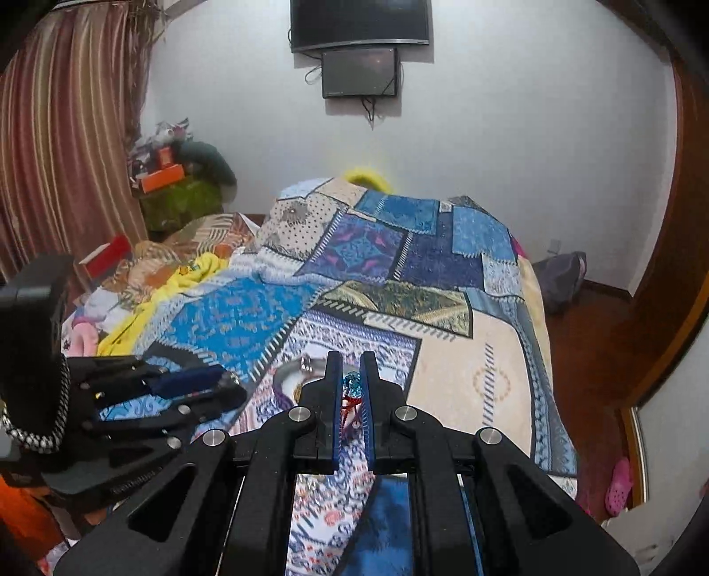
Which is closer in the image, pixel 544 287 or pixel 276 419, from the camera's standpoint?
pixel 276 419

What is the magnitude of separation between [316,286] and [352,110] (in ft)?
4.087

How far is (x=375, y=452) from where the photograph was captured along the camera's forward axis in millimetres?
69

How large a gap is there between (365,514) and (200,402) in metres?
0.166

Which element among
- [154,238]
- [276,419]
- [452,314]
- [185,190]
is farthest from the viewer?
[154,238]

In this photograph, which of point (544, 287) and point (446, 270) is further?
point (544, 287)

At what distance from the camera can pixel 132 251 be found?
96.8 centimetres

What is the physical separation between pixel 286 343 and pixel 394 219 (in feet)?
1.881

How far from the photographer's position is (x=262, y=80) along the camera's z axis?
4.079ft

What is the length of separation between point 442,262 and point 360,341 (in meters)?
0.389

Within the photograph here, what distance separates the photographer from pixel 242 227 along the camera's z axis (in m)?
1.100

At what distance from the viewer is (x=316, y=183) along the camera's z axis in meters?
0.858

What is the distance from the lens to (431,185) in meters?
1.395

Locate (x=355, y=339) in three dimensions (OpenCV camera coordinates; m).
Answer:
(0.014, 0.062, 0.371)

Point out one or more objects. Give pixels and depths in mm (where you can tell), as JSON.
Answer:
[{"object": "tin", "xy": [288, 377], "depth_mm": 283}, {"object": "blue-beaded red cord bracelet", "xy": [351, 383]}]

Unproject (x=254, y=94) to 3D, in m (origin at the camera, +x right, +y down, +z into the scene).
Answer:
(-0.570, -1.240, 1.311)

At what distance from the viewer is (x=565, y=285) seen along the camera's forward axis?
111.7cm

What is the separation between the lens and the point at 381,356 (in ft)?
1.135
